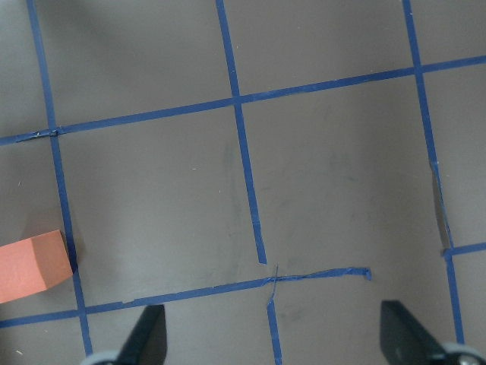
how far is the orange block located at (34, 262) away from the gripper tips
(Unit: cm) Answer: Around 34.9 centimeters.
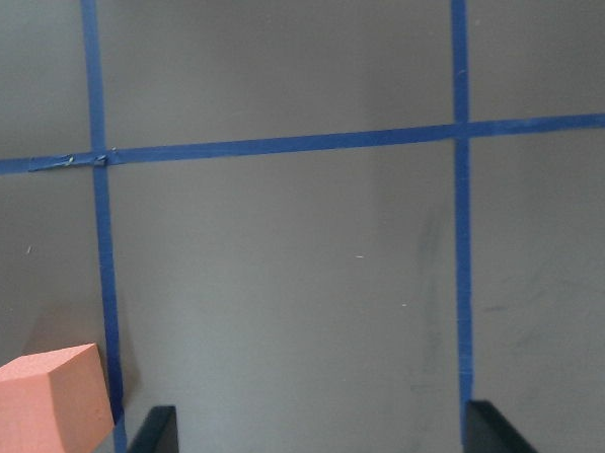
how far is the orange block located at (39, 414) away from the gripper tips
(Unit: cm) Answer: Around 19.6 centimeters.
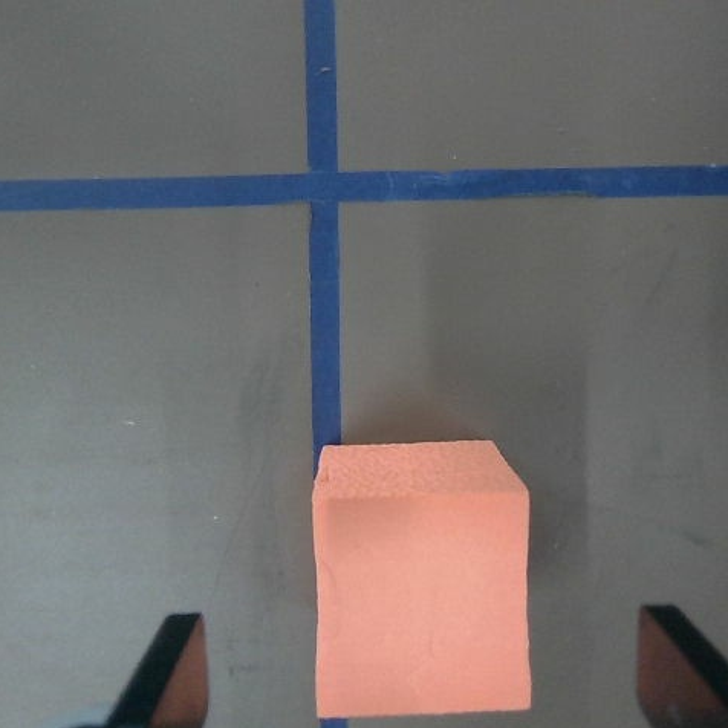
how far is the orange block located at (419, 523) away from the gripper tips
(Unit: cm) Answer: Around 3.6 centimeters.
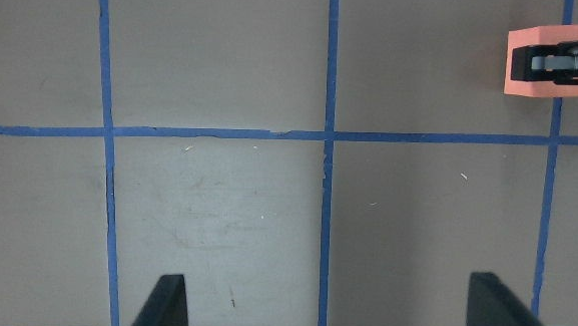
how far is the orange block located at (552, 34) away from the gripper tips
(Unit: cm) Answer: Around 38.1 centimeters.
